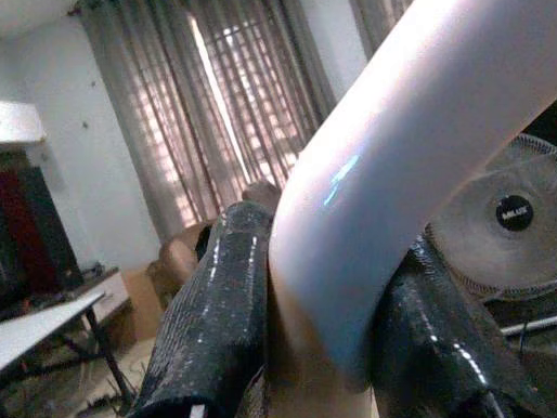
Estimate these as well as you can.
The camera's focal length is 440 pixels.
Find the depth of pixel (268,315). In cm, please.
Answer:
7.0cm.
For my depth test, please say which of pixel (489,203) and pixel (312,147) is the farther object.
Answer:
Pixel (489,203).
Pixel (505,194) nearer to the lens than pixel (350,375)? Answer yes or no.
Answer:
No.
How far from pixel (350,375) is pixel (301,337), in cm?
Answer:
1.0cm.
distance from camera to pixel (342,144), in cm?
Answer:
6.5cm.
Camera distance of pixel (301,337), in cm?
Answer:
6.8cm.
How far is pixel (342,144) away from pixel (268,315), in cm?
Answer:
2.9cm.
